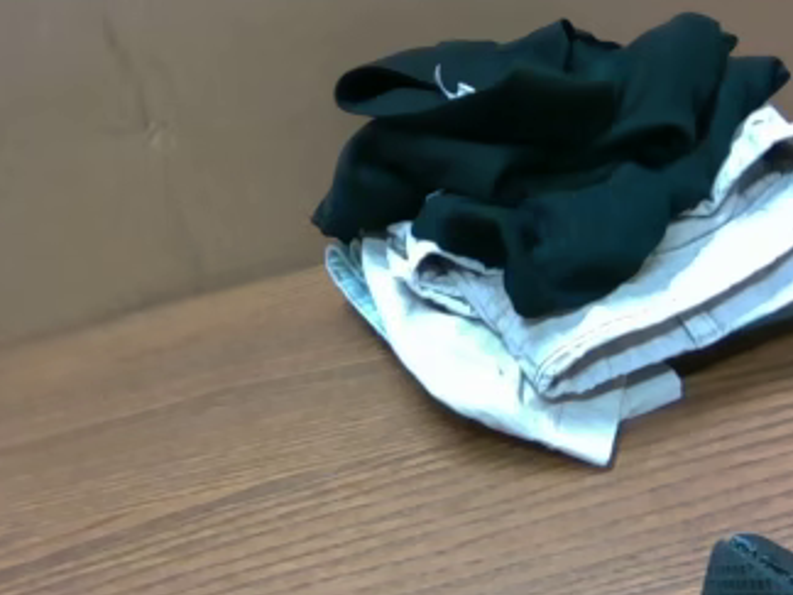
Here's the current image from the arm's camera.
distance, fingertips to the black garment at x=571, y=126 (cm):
33.4
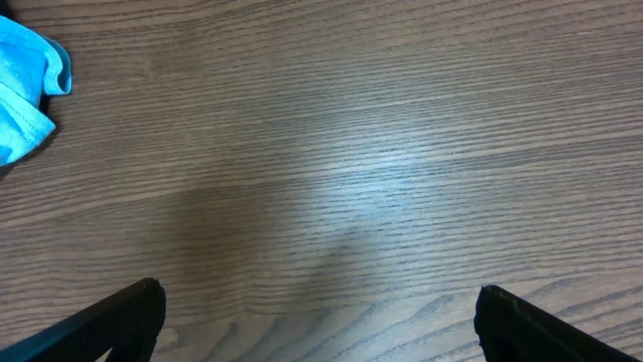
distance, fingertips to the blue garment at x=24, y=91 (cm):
23.0
